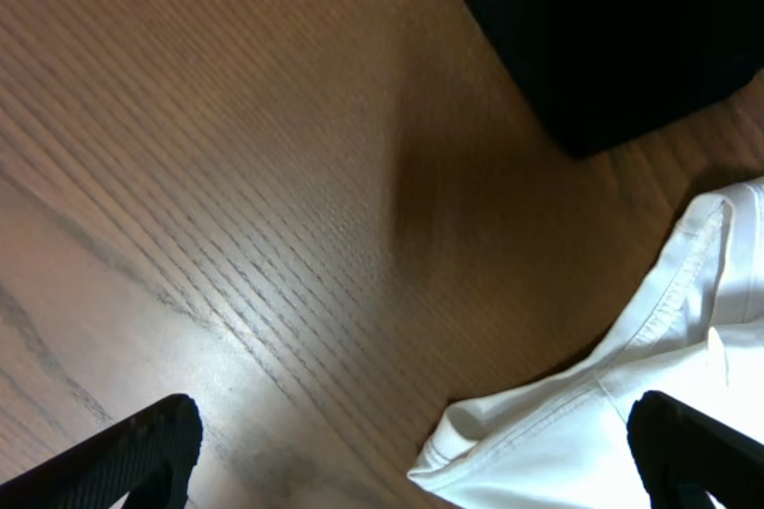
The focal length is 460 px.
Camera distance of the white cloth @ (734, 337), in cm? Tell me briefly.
Maybe 21.7 centimetres.
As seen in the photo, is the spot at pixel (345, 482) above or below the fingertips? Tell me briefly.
In the photo, the spot at pixel (345, 482) is below the fingertips.
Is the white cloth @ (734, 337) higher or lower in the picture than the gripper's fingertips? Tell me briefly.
In the picture, the white cloth @ (734, 337) appears higher than the gripper's fingertips.
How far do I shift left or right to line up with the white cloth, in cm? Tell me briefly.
Roughly 15.2 centimetres to the right.
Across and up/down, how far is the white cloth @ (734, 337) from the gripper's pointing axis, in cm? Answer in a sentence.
You'd move 15.2 centimetres to the right and 5.8 centimetres down.
